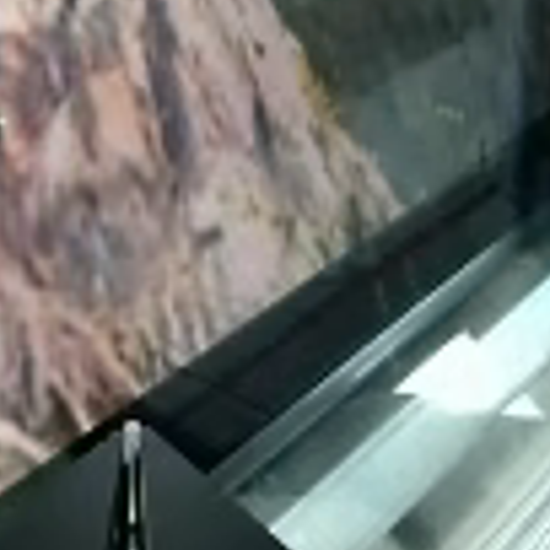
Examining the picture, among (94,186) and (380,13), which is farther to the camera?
(380,13)

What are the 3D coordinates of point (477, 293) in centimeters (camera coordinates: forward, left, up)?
(62.3, -9.4, -0.9)

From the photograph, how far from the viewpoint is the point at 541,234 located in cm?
67.7

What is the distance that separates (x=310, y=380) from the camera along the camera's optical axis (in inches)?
20.53

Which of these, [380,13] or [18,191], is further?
[380,13]

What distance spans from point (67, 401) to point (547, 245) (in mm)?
341

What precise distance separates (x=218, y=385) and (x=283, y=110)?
0.110 m

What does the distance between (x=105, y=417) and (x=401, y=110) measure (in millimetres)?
219

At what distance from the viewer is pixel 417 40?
0.583 meters

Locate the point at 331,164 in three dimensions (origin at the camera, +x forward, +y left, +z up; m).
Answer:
(0.533, -0.023, 0.045)

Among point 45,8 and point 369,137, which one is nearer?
point 45,8

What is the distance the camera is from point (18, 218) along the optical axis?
394 millimetres

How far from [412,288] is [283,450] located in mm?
114

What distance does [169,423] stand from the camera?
454mm

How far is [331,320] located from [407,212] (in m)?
0.075

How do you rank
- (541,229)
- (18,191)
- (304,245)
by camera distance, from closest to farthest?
(18,191), (304,245), (541,229)

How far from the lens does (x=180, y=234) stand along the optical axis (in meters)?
0.458

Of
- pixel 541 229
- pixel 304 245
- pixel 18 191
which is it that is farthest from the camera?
pixel 541 229

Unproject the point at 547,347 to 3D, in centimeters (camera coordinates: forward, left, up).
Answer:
(66.6, -13.5, -3.6)

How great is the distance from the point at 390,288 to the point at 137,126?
173 mm

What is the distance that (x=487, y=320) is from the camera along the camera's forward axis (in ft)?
2.054

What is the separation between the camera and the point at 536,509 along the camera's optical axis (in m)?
0.640

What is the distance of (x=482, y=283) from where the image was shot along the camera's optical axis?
2.057 ft
